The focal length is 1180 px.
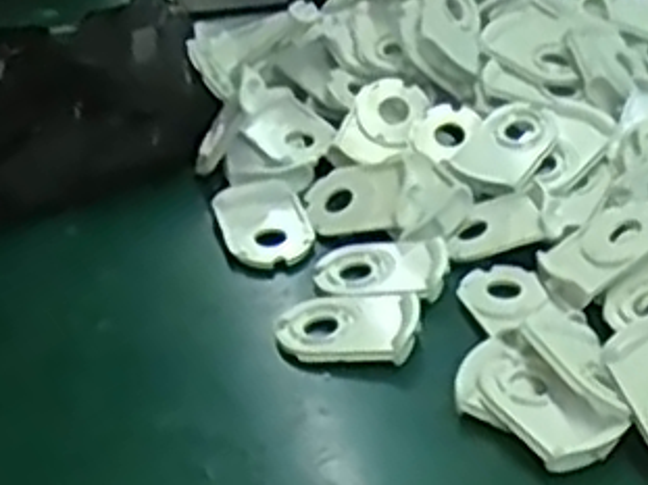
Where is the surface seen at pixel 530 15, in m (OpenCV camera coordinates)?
(0.168, -0.185, 0.960)

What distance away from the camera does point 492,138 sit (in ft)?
2.75

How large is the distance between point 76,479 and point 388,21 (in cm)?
45.0

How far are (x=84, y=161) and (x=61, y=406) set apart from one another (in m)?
0.29

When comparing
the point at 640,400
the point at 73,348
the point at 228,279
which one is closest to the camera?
the point at 640,400

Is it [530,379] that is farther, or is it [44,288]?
[44,288]

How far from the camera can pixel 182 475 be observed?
60.4 cm

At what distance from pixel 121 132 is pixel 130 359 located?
0.24 metres

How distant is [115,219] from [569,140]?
12.86 inches

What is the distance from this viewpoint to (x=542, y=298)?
729 mm

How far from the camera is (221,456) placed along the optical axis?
618mm

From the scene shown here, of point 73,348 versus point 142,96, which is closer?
point 73,348

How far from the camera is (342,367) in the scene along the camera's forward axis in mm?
692

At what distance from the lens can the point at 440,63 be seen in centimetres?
88.6

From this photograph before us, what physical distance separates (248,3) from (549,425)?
665mm

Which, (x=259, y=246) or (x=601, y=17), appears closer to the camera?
(x=259, y=246)

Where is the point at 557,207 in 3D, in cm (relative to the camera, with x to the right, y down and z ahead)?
(15.5, -2.4, 77.9)

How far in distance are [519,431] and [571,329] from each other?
0.08m

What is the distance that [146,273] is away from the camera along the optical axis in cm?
77.7

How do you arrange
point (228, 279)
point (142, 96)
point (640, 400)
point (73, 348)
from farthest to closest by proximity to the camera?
point (142, 96)
point (228, 279)
point (73, 348)
point (640, 400)

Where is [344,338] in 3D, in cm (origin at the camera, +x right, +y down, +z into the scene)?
(1.2, 5.7, 69.9)

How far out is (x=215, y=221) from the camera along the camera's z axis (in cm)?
82.0

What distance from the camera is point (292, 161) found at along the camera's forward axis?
86.0 centimetres
